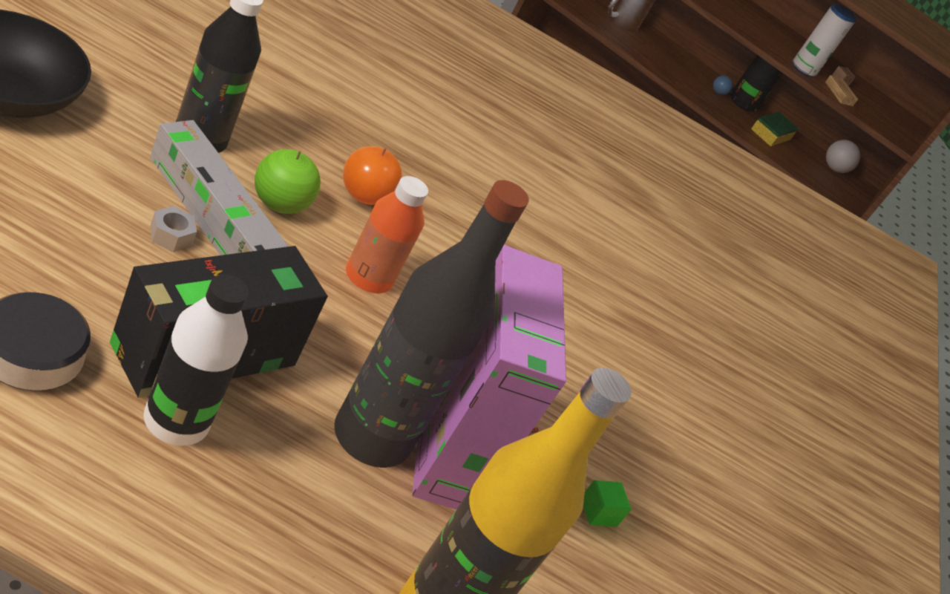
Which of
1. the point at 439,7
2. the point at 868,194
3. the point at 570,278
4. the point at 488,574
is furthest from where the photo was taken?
the point at 868,194

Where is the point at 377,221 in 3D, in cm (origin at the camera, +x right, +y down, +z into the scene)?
(-9.7, -7.5, 116.7)

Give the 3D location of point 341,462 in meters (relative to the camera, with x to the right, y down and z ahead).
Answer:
(-0.119, 0.146, 1.043)

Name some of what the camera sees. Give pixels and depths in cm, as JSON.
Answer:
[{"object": "nut", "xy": [170, 235], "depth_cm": 112.7}]

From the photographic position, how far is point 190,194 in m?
1.179

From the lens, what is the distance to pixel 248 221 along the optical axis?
1143mm

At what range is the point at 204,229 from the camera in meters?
1.173

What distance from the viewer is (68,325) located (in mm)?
979

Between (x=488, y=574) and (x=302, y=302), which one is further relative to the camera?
(x=302, y=302)

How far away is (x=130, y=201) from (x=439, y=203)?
36.6 centimetres

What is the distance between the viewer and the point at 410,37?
161.5cm

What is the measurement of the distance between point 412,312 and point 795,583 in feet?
1.682

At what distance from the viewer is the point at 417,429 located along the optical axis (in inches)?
40.67

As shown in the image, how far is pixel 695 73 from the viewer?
2466 millimetres

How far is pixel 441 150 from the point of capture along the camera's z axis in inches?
57.23

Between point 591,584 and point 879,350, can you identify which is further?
point 879,350

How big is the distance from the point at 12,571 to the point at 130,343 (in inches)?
8.30

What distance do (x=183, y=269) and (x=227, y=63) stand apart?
289mm
